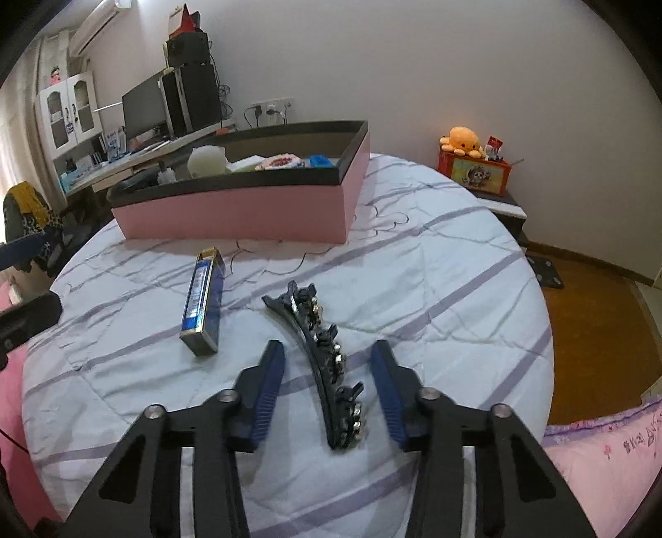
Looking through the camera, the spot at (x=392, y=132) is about 1.075 meters away.
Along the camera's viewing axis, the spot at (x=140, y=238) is 0.239 meters out.
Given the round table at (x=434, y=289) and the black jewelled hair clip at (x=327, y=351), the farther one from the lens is the round table.
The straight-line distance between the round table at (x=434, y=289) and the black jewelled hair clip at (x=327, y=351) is 0.078 meters.
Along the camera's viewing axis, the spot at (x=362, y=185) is 0.261 meters out.
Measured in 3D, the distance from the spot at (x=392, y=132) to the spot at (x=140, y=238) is 1.219 meters.
